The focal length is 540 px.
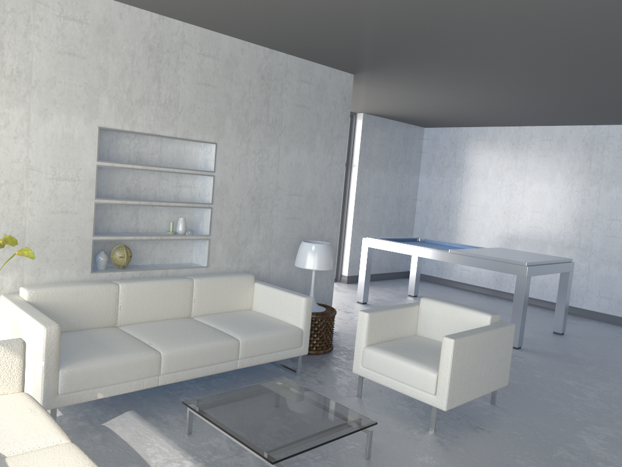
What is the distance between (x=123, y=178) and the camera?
3955mm

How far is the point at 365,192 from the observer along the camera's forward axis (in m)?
8.03

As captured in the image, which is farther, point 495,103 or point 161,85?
point 495,103

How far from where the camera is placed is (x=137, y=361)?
3054mm

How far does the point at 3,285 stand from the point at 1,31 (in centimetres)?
150

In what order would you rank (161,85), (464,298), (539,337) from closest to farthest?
(161,85)
(539,337)
(464,298)

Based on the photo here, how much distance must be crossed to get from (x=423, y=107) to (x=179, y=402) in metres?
4.90

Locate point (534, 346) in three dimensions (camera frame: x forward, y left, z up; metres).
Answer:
(5.43, -2.26, -1.14)

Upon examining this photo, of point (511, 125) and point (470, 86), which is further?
point (511, 125)

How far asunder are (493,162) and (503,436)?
5.44 m

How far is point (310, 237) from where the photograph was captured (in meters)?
5.06

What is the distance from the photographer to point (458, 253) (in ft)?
18.8

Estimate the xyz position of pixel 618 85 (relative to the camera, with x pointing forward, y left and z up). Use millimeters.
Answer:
(4651, -2651, 1277)

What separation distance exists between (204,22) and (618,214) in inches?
221

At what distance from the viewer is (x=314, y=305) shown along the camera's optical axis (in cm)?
464

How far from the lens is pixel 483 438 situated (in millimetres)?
3229

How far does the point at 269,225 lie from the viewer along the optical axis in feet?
15.4

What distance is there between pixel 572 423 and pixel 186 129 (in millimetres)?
3380

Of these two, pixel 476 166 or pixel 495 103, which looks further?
pixel 476 166

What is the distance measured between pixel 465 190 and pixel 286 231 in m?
4.38

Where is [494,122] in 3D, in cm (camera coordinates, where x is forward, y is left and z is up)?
(754, -256, 155)

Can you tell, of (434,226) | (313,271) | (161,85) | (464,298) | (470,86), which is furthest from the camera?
(434,226)

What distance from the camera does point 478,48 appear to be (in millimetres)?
3892
